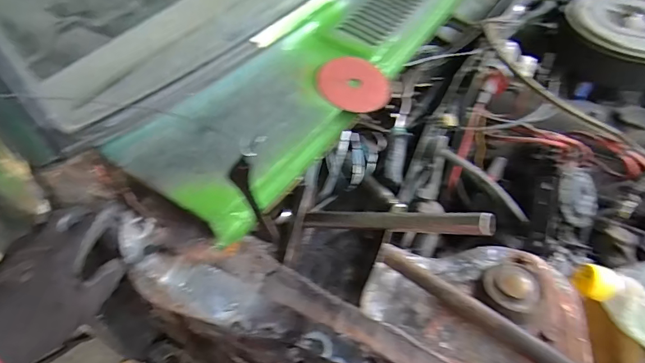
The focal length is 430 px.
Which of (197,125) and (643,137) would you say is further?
(643,137)

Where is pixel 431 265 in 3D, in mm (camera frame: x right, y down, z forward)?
(138, 106, 543)

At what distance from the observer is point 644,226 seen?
81.4cm

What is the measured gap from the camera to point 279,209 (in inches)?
24.26

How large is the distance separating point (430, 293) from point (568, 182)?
1.247ft

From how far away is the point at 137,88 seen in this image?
53.9cm

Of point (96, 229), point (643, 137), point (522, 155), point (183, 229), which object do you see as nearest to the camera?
point (96, 229)

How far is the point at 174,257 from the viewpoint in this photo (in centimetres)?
58.9

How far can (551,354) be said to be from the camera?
0.426m

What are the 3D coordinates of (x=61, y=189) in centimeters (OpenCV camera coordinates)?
(-31.4, 1.0, 51.3)

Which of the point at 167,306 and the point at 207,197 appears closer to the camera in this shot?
the point at 207,197

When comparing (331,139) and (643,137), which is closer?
(331,139)

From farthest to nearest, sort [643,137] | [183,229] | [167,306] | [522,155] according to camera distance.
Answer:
1. [522,155]
2. [643,137]
3. [167,306]
4. [183,229]

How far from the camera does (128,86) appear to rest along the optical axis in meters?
0.541

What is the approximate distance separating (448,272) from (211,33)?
44.8cm

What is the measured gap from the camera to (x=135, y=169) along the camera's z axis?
0.495 meters

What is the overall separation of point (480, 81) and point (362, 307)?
1.465 ft

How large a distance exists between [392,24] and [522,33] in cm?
56.1

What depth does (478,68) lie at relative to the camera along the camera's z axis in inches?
28.91

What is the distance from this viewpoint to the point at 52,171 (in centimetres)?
50.4

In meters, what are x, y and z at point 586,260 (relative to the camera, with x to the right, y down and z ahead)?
(0.445, 0.132, 0.725)

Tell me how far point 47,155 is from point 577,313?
0.625m

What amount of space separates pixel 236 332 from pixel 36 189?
297 mm
